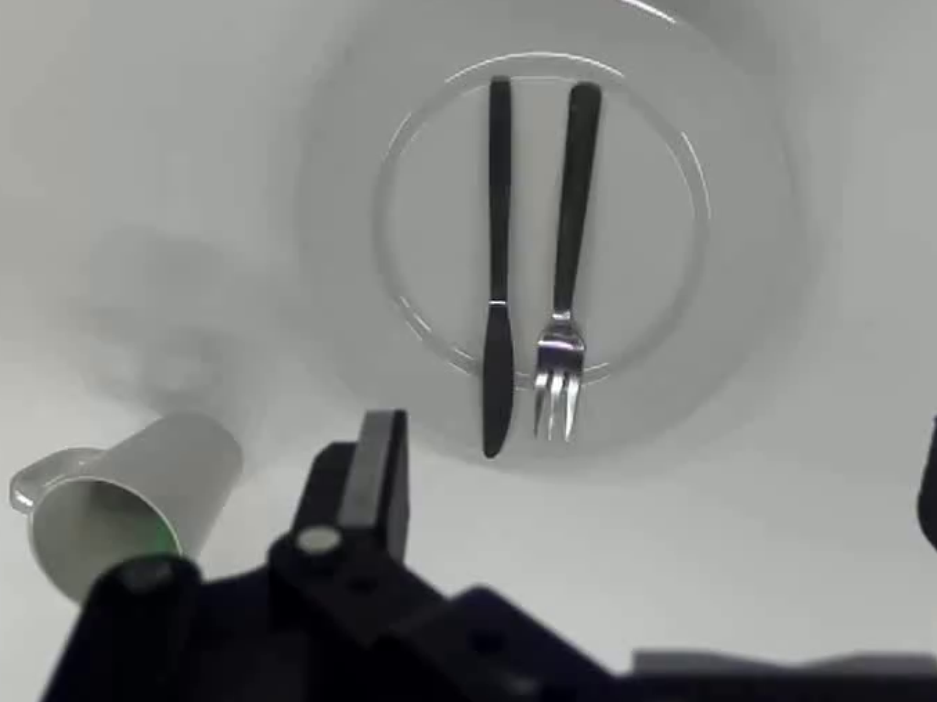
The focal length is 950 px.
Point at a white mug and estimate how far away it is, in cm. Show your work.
Location: (180, 470)
Opposite edges: (29, 543), (242, 457)
Size in pixels = √((242 − 29)² + (543 − 457)²) = 230 px
Physical size ≈ 12.4 cm
Distance = focal length × physical size / size in pixels = 950 × 12.4 / 230 = 51.2 cm
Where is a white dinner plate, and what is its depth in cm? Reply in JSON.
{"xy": [649, 225], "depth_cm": 49.2}
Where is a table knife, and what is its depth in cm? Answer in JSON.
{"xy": [498, 262], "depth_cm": 50.7}
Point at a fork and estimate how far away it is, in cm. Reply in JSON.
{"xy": [572, 234], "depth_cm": 49.5}
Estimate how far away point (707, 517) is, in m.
0.549
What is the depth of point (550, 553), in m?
0.574
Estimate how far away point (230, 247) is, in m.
0.543
